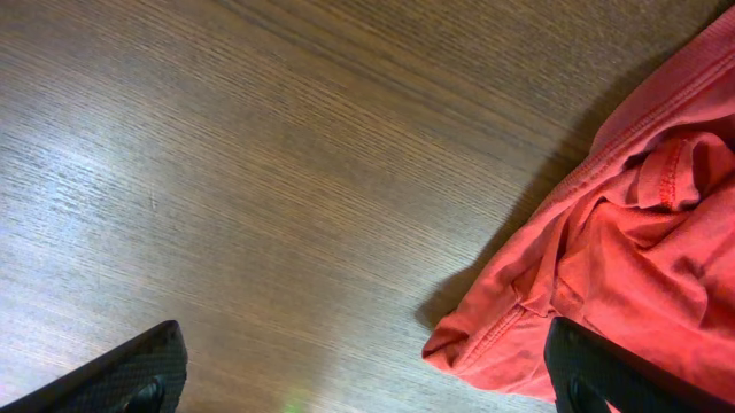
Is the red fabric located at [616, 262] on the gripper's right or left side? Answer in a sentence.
With the gripper as reference, the red fabric located at [616, 262] sits to the right.
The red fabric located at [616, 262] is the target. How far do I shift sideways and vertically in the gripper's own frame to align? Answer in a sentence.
It's 0.135 meters right and 0.043 meters down in the gripper's frame.
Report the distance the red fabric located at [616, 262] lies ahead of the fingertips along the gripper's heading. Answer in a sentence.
Along where the gripper points, the separation between its tips and the red fabric located at [616, 262] is 0.097 meters.
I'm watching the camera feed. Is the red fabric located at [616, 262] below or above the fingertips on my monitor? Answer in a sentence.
The red fabric located at [616, 262] appears above the fingertips in the image.
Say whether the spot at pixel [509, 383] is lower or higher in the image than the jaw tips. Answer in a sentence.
In the image, the spot at pixel [509, 383] appears lower than the jaw tips.
